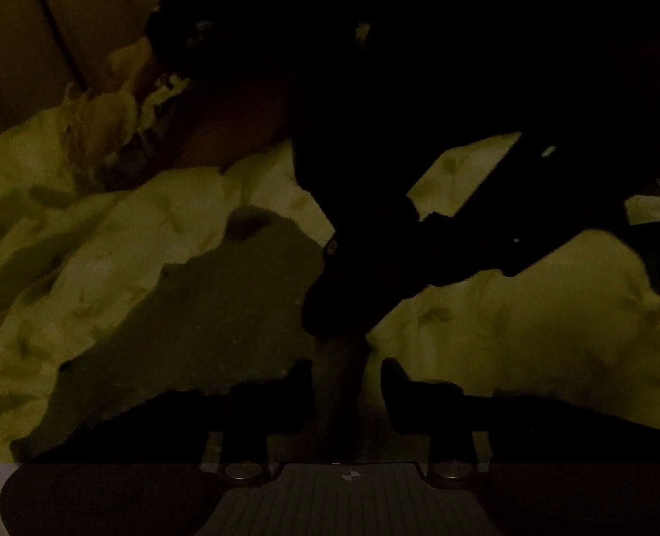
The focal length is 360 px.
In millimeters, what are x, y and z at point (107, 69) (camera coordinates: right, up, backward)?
(-379, 340, -448)

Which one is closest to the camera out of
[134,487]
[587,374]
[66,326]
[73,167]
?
[134,487]

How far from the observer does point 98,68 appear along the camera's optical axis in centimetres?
47.8

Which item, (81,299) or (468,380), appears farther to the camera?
(81,299)

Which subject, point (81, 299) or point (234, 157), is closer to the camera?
point (81, 299)

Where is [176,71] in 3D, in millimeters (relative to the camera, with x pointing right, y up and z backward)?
(-198, 253, -377)

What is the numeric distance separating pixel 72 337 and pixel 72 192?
0.200 metres

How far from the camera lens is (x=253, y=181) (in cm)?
38.0

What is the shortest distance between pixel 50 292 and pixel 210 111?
11.35 inches

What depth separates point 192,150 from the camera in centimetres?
41.1

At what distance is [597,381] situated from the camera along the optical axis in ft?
0.545

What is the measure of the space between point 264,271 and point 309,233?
87 millimetres

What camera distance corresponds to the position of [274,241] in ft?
0.820

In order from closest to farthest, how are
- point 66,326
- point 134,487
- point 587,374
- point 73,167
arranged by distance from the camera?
point 134,487
point 587,374
point 66,326
point 73,167

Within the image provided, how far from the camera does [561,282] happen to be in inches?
8.52

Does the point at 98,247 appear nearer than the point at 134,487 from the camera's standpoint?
No

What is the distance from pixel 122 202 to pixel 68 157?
135mm

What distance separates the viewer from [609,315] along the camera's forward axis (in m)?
0.186

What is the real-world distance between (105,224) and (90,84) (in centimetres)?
36.3

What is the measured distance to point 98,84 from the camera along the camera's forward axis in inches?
17.92

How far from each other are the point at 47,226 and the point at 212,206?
21.6cm

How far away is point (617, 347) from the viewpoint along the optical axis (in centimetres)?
17.2

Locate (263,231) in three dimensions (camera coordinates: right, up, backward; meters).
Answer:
(-0.048, 0.026, -0.254)
